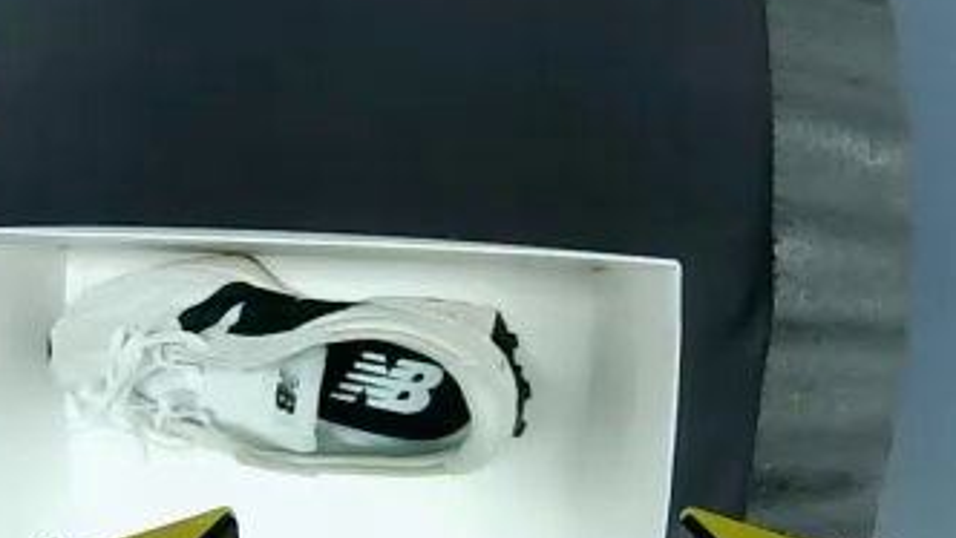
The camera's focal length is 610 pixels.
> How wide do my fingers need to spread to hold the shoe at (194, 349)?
8.9 cm
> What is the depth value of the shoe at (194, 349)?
28.9 cm
